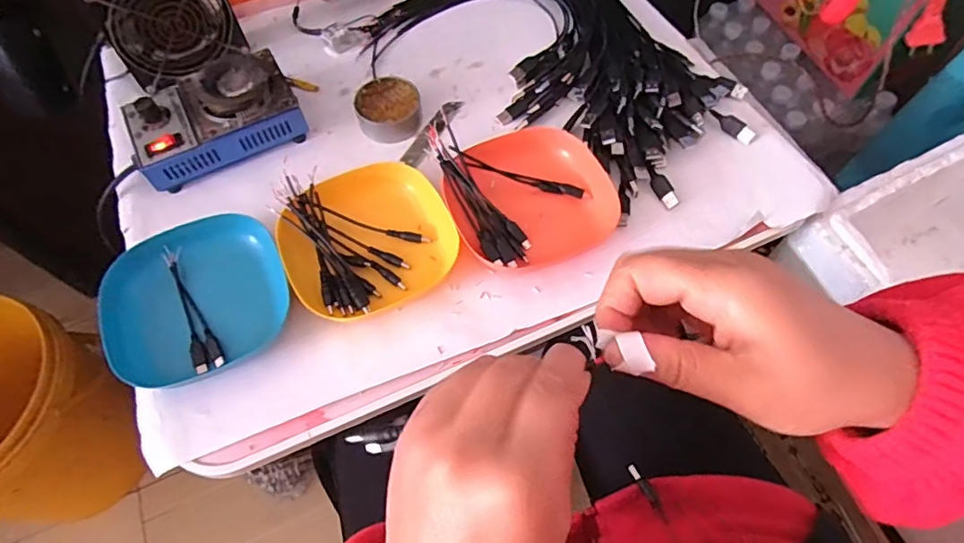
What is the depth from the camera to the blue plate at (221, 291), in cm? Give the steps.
Edges: (100, 336), (283, 264)
Actual span parallel to the image plane ≈ 16.1 cm
Span in the image = √((283 - 100)² + (336 - 264)²) = 197 px
Focal length ≈ 550 px
Depth = focal length · actual span / span in the image = 550 · 16.1 / 197 = 44.9 cm
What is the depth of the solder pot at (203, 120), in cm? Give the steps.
Edges: (133, 162), (296, 96)
Actual span parallel to the image plane ≈ 16.8 cm
Span in the image = √((296 - 133)² + (162 - 96)²) = 176 px
Depth = focal length · actual span / span in the image = 550 · 16.8 / 176 = 52.5 cm
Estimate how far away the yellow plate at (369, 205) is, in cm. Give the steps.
Edges: (286, 275), (450, 213)
Actual span parallel to the image plane ≈ 15.2 cm
Span in the image = √((450 - 286)² + (275 - 213)²) = 175 px
Depth = focal length · actual span / span in the image = 550 · 15.2 / 175 = 47.8 cm
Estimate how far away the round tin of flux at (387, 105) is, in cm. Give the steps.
Edges: (353, 109), (420, 109)
Actual span parallel to the image plane ≈ 6.7 cm
Span in the image = 420 - 353 = 67 px
Depth = focal length · actual span / span in the image = 550 · 6.7 / 67 = 55.0 cm
